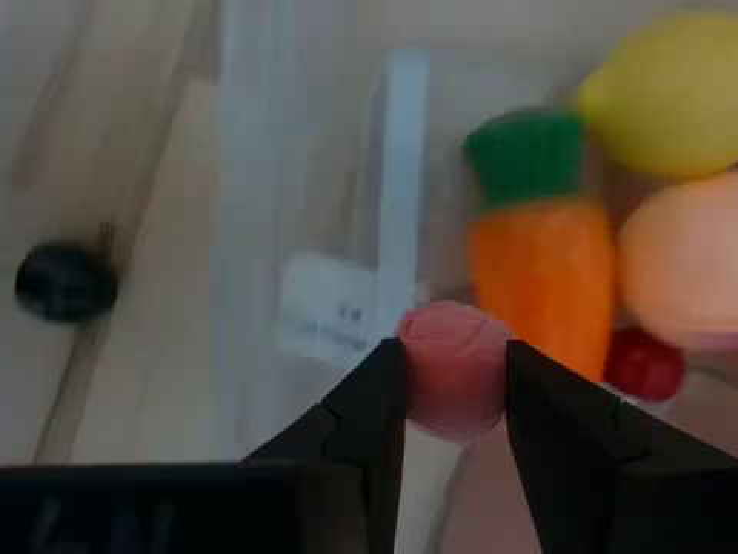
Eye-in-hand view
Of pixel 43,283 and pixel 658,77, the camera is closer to pixel 658,77.
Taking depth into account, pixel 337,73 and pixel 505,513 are 0.169 metres apart.
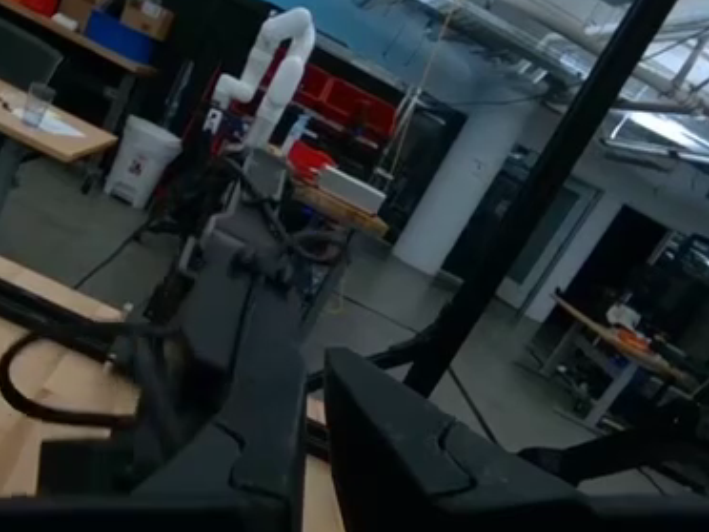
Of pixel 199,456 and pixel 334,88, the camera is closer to pixel 199,456.
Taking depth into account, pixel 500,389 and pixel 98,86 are 3.657 metres apart.
